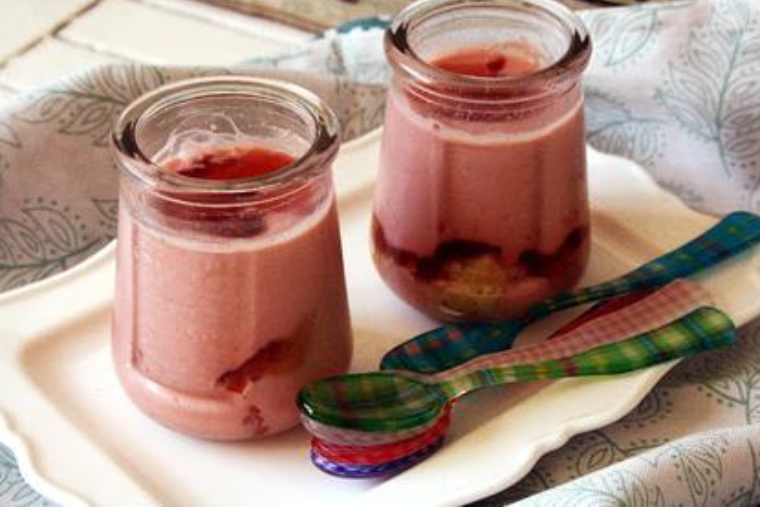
Seen from the camera, the blue plaid spoon at [634, 280] lies at a depth of 26 in.
The green plaid spoon at [438, 396] appears at a camera distance of 24 in.
For the jar rim at [224, 88] versus pixel [15, 35], closer to the camera is the jar rim at [224, 88].
